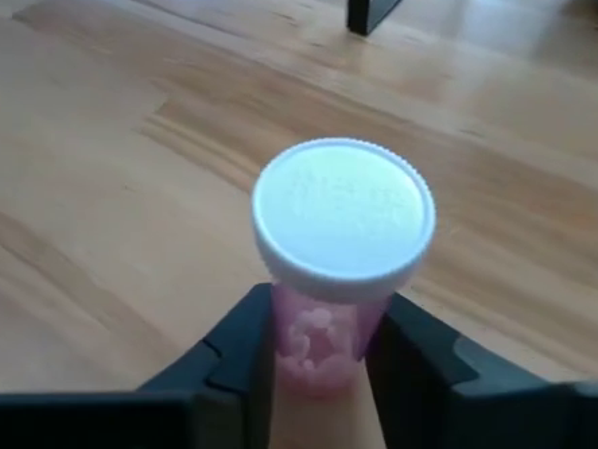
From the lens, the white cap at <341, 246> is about 6 centimeters away.
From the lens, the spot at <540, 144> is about 16 centimeters away.
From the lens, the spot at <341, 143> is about 7 centimeters away.
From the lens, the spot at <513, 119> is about 17 centimeters away.
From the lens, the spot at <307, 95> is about 18 centimeters away.
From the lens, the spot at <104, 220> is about 14 centimeters away.
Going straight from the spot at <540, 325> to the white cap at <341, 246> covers 9 centimeters.
